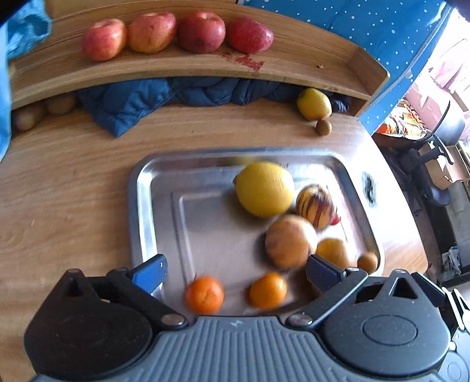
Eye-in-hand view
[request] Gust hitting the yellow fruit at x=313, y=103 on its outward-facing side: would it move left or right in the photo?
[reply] Left
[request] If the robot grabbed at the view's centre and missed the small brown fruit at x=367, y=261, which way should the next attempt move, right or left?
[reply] Right
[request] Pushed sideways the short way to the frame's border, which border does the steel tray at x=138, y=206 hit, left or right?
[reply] Left
